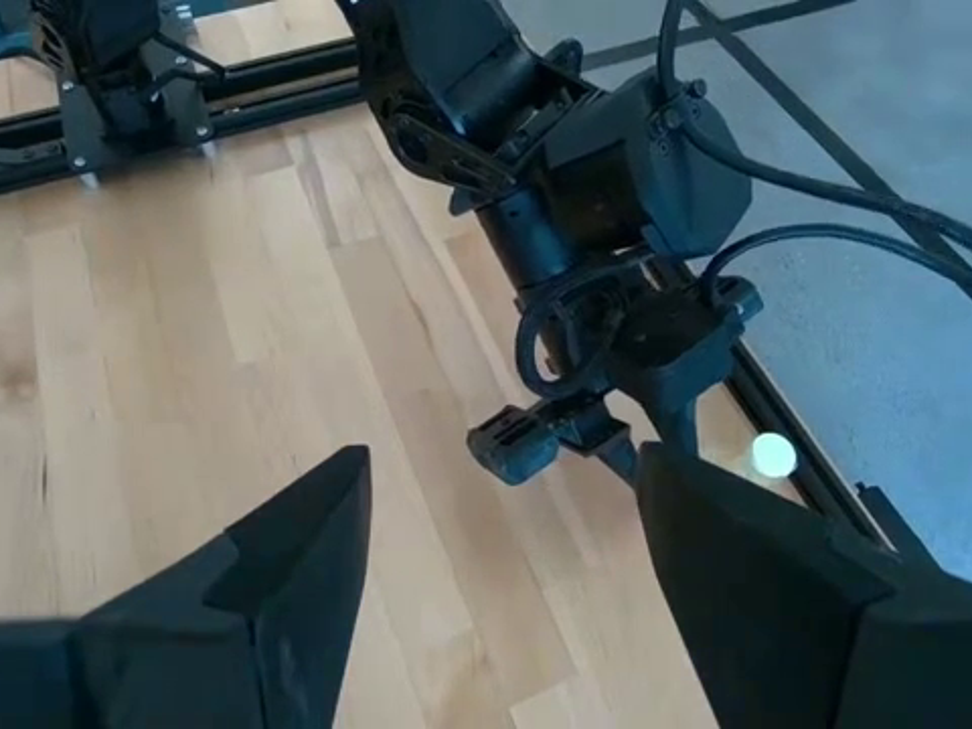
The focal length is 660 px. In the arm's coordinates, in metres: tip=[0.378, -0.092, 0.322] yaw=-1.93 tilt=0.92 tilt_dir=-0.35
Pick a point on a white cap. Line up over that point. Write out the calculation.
White cap: pixel (770, 448)
Going straight down, the gripper lands at: (473, 687)
Error right in the image ≈ 0.185 m
Error up in the image ≈ 0.126 m
Image right, in the arm's axes = (cos(yaw), sin(yaw)) = (cos(-1.93), sin(-1.93)) = (-0.352, -0.936)
Image up, in the arm's axes = (-sin(yaw), cos(yaw)) = (0.936, -0.352)
Move = error right × image right + error up × image up = 0.185 × (-0.352, -0.936) + 0.126 × (0.936, -0.352) = (0.053, -0.218) m
Goal = tip + move = (0.378, -0.092) + (0.053, -0.218) = (0.431, -0.310) m
Length of the move = √(0.053² + (-0.218)²) = 0.224 m
Lined up before moving (within 0.02 m)? 0.224 ≥ 0.02, so no
